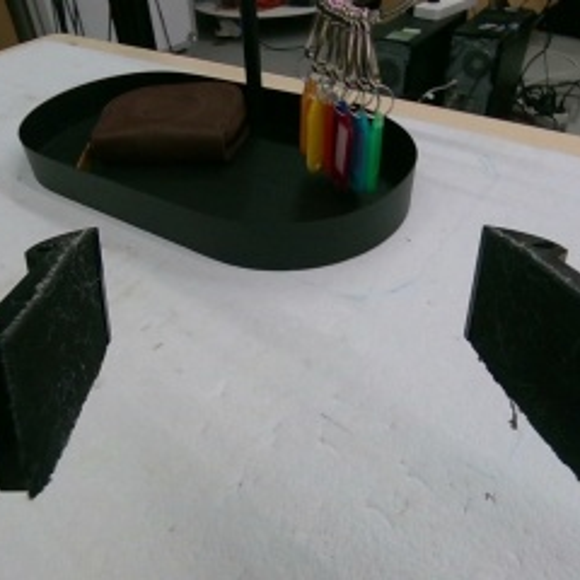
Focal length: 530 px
To look directly at the brown leather pouch, should a person facing the camera head-on turn left or right? -> right
For a narrow frame that holds only half the photo, left or right, which half should go in so the brown leather pouch is excluded? -> right
